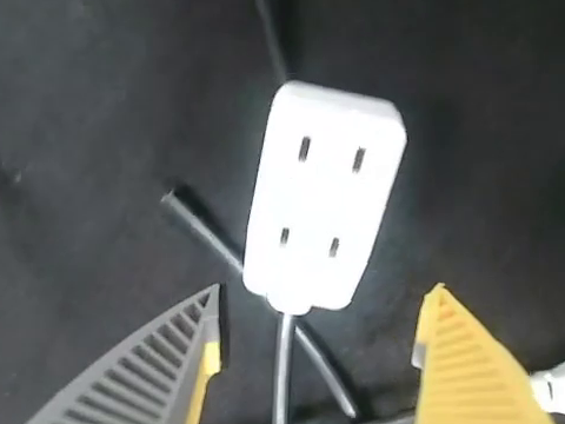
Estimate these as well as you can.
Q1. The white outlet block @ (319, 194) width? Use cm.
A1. around 2.9 cm

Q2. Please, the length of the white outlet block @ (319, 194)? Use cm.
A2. around 5.6 cm

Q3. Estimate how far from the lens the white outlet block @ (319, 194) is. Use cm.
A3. around 12.0 cm

